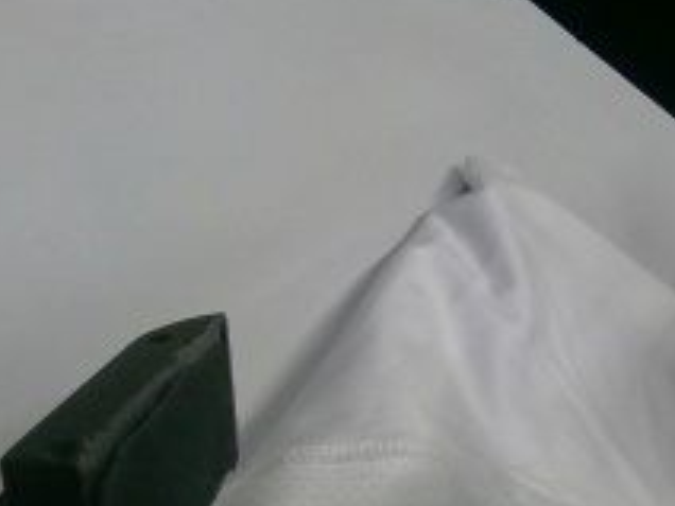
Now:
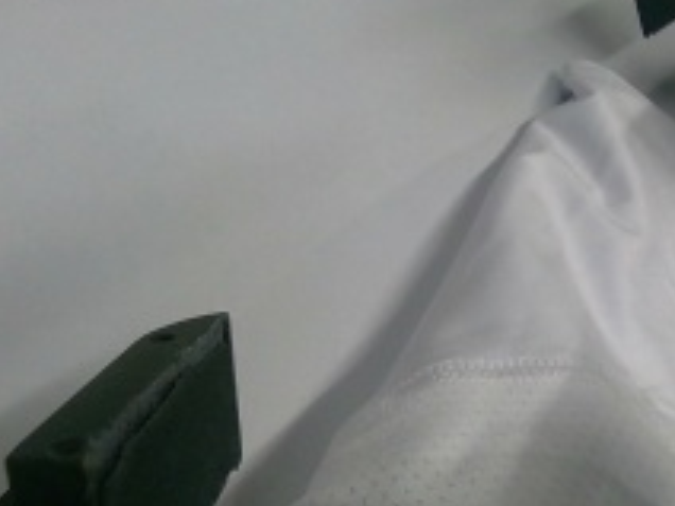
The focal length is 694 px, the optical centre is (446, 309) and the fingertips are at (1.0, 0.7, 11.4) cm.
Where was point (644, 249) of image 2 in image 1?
[525, 334]
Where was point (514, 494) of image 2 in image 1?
out of view
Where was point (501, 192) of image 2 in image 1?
[383, 283]
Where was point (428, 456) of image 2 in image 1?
out of view
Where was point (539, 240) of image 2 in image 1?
[408, 329]
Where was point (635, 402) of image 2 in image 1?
[478, 483]
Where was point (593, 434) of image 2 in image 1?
out of view
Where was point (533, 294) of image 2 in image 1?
[387, 382]
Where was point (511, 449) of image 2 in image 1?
out of view
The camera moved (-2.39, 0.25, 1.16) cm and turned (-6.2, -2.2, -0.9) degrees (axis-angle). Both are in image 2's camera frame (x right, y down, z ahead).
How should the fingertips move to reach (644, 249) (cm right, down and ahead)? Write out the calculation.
Match in image 1: (525, 334)
Lens distortion: small
With the camera's turn undone = (525, 334) rotated by (6.2, 2.2, 0.9) degrees = (553, 260)
Parallax in x = 553 - 644 = -91 px
Pixels from centre = 553 - 446 = 107 px
Depth = (focal length * move right - pixels from centre * move ahead) / parallax = (694 * (-2.39) - 107 * 1.16) / (-91) = (-1658.66 - 124.12) / (-91) = -1782.78 / (-91) = 19.6 cm
Right of the camera = (x - centre x) * depth / focal length = (644 - 446) * 19.6 / 694 = 5.6 cm
Down from the camera = (y - centre y) * depth / focal length = (249 - 309) * 19.6 / 694 = -1.7 cm
Offset = (right, down, depth) - fingertips = (5.6, -1.7, 19.6) - (1.0, 0.7, 11.4) = (4.6, -2.4, 8.2) cm
Would closing now pinch that exact spot? no
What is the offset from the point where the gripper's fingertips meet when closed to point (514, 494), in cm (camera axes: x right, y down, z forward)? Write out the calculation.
Match in image 1: out of view, so can't triangulate
Estimated depth ≈ 9.8 cm
Right of the camera = (x - centre x) * depth / focal length = (514 - 446) * 9.8 / 694 = 1.0 cm
Down from the camera = (y - centre y) * depth / focal length = (494 - 309) * 9.8 / 694 = 2.6 cm
Offset = (right, down, depth) - fingertips = (1.0, 2.6, 9.8) - (1.0, 0.7, 11.4) = (0.0, 1.9, -1.6) cm
Would closing now pinch that exact spot? maybe
